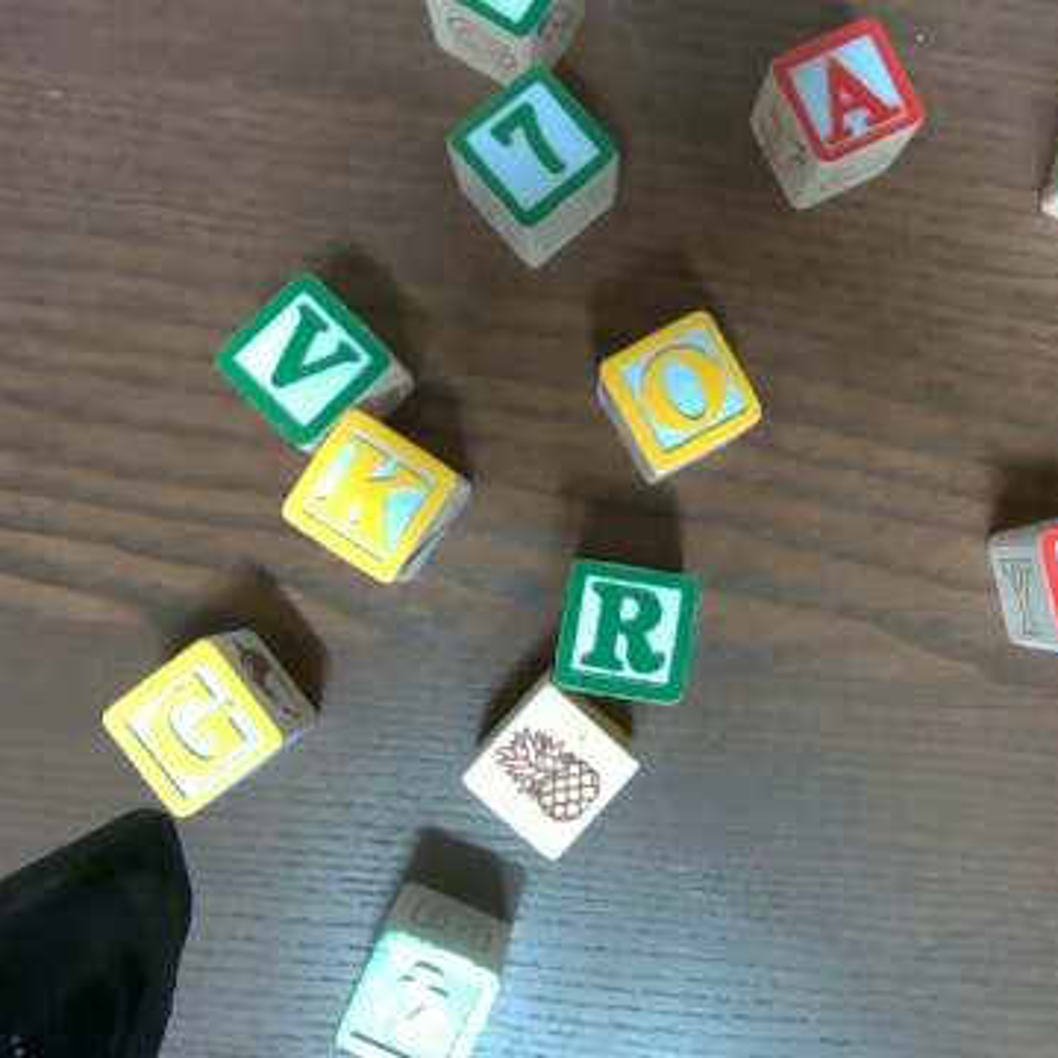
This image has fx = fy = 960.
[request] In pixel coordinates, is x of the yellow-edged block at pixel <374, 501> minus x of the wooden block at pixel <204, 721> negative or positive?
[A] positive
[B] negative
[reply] A
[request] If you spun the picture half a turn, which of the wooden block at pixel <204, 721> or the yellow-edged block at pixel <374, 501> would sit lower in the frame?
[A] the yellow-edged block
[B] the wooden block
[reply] A
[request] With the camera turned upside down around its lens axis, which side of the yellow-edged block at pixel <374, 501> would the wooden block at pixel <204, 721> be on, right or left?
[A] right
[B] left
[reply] A
